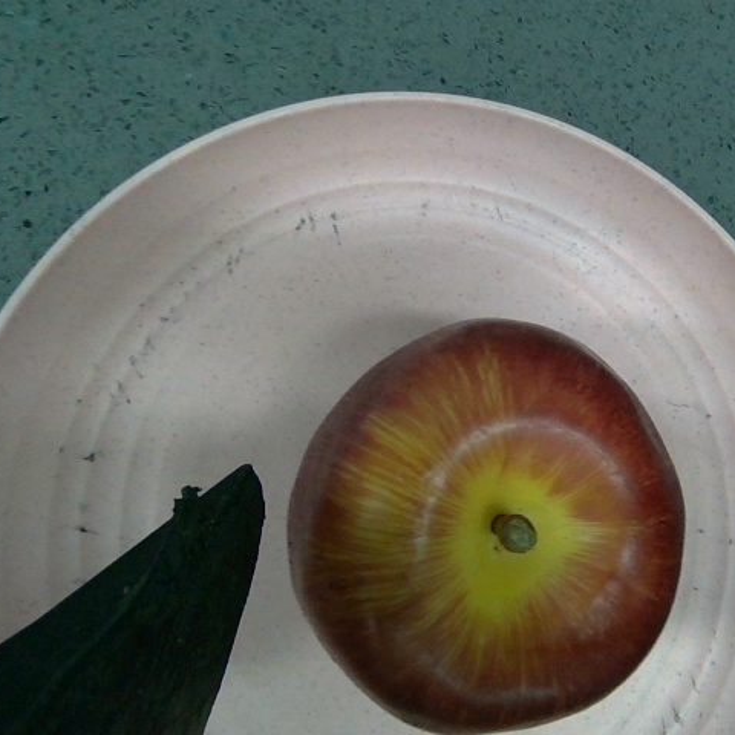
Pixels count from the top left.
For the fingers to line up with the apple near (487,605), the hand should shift 0.5 centimeters to the left.
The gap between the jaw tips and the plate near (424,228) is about 10.0 centimeters.
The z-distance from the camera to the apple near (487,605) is 10.0 centimeters.
